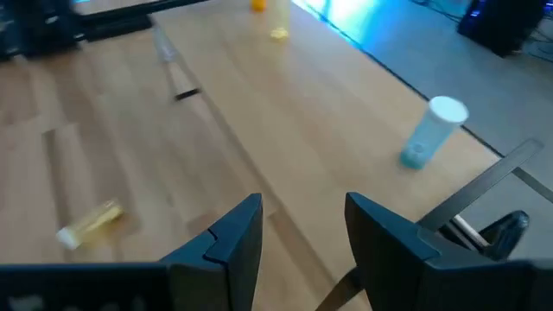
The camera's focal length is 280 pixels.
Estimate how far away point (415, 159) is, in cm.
23.3
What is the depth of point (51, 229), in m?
0.332
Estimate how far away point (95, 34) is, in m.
0.558
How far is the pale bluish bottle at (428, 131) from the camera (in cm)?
21.9
